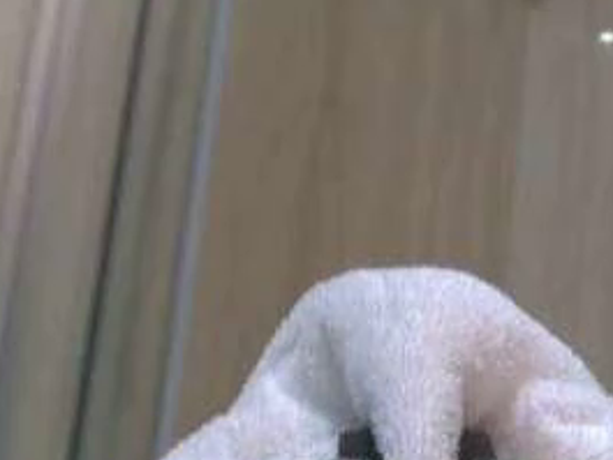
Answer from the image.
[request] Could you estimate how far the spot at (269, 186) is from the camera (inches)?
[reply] Somewhere near 34.3 inches.
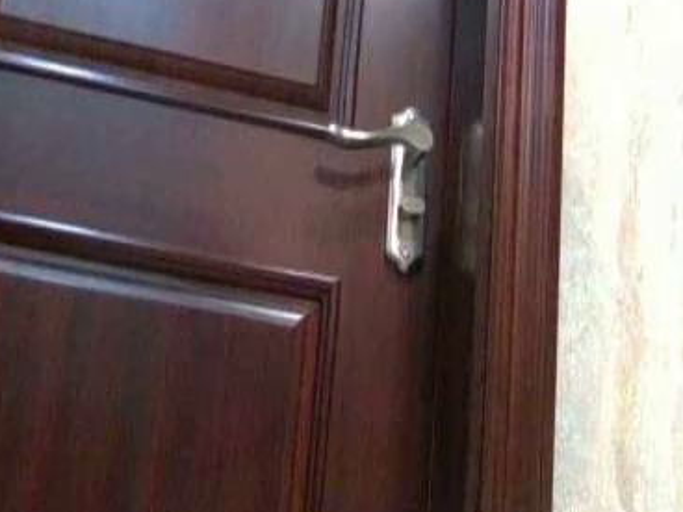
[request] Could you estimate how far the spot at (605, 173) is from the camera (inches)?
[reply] Somewhere near 26.0 inches.
